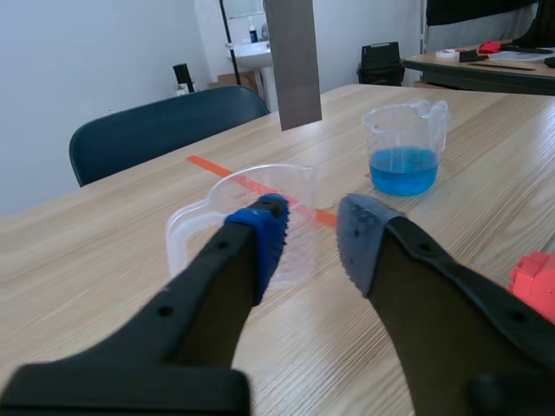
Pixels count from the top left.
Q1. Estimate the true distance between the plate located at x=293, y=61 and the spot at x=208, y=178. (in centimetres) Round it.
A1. Around 30 cm.

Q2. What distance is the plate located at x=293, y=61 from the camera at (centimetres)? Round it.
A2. The depth is 28 cm.

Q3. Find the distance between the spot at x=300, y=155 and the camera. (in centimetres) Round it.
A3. Somewhere near 56 cm.

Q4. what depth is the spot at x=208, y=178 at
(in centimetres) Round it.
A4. The spot at x=208, y=178 sits about 54 cm away.

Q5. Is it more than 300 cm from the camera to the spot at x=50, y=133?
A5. no

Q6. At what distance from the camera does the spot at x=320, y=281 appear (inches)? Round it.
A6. 12 in.

